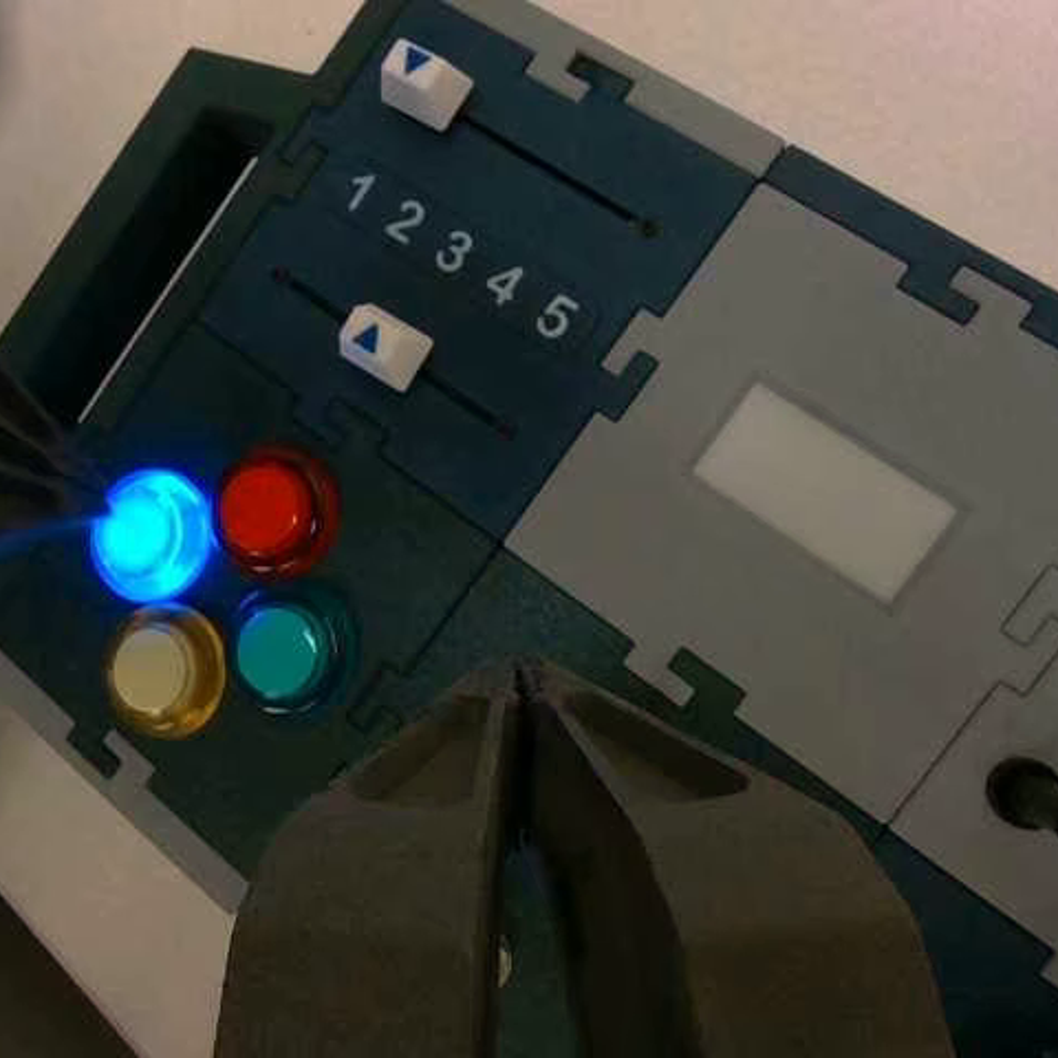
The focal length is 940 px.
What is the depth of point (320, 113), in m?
0.232
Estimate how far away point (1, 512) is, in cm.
15.7
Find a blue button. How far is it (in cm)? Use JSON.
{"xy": [148, 532], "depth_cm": 22.6}
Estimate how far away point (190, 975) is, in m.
0.311
